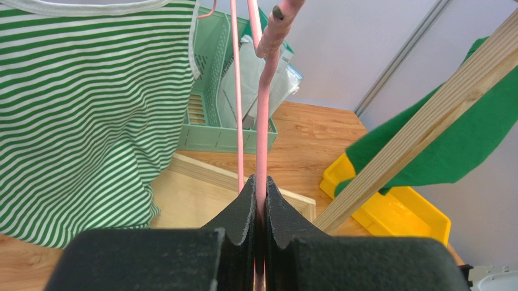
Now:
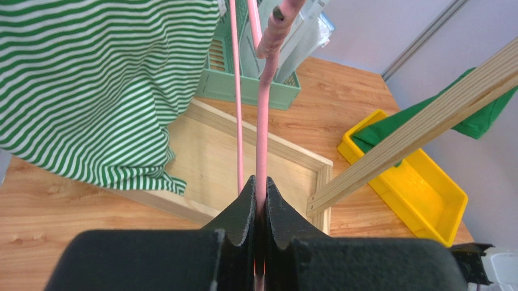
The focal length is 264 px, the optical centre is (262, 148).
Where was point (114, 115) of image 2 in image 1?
[97, 179]
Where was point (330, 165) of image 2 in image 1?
[313, 203]
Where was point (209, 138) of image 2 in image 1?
[193, 189]
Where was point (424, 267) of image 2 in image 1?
on the gripper
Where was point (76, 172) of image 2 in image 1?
[59, 240]
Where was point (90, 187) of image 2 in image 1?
hidden
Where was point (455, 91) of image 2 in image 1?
[407, 131]
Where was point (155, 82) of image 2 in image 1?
[137, 144]
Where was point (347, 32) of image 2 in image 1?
[316, 77]
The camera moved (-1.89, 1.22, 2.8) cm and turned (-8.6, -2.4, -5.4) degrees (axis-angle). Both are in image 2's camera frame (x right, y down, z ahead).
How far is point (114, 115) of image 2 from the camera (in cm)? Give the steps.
Match in image 1: (97, 179)
Lens distortion: small
Without the rotation = (97, 179) rotated by (8.6, 2.4, 5.4) degrees = (112, 124)
Parallax in y = 124 - 115 = 9 px, too small to triangulate
Depth by eye: about 39.3 cm
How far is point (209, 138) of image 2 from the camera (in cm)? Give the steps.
Match in image 1: (193, 189)
Lens distortion: small
Without the rotation = (193, 189) rotated by (8.6, 2.4, 5.4) degrees = (204, 143)
Parallax in x = 204 - 209 = -5 px, too small to triangulate
Depth by eye: about 59.5 cm
